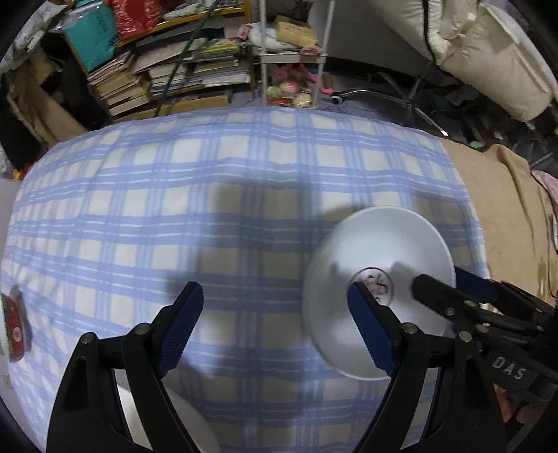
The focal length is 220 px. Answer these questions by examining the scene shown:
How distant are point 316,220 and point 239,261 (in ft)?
0.240

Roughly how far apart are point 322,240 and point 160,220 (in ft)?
0.479

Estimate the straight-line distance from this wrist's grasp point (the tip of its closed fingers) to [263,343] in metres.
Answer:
0.059

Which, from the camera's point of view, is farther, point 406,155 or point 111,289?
point 406,155

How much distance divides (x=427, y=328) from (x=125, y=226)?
287 millimetres

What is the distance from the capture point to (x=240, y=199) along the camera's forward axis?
186 millimetres

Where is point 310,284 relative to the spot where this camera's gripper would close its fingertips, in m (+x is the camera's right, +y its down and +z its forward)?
(0.019, -0.003, -0.015)

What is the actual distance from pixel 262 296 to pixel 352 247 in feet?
0.254

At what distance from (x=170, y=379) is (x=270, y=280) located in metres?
0.128

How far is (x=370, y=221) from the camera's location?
0.132 metres

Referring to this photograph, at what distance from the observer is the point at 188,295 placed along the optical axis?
0.316ft

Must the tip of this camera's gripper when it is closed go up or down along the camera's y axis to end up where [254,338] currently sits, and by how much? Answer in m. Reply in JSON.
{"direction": "down", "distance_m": 0.051}

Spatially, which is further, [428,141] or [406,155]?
[428,141]

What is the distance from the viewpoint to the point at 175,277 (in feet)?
0.533

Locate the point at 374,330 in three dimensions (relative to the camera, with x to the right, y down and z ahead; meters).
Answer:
(0.042, 0.045, 0.078)

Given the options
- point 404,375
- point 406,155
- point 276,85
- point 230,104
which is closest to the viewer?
point 404,375

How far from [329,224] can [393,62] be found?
48.20 inches

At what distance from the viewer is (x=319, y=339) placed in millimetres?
112

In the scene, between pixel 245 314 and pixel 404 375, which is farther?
pixel 245 314

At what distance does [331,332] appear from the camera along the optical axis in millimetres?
136

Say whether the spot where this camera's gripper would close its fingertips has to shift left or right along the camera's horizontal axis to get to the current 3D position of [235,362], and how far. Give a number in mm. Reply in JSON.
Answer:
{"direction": "left", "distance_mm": 32}

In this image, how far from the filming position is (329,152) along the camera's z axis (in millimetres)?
211

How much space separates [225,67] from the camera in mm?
664

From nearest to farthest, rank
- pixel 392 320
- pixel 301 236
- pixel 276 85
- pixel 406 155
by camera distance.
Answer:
pixel 392 320 → pixel 301 236 → pixel 406 155 → pixel 276 85

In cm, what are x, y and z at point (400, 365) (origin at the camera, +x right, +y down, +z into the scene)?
(4.1, 4.6, 5.2)

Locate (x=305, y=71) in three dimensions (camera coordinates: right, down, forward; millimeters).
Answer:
(131, -698, 782)

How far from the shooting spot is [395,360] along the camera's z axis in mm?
58
